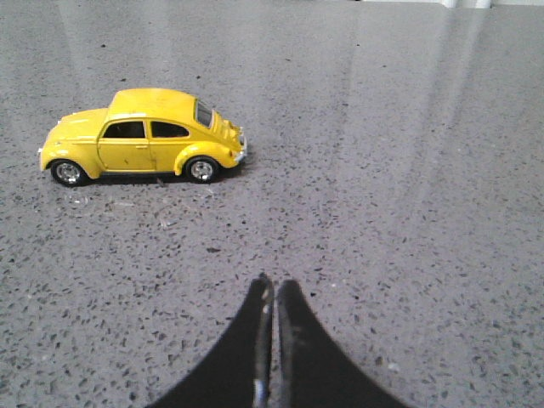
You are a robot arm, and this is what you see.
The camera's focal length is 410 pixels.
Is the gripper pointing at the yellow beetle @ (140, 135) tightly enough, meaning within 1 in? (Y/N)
N
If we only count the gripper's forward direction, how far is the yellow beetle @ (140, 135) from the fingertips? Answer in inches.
~4.5 in
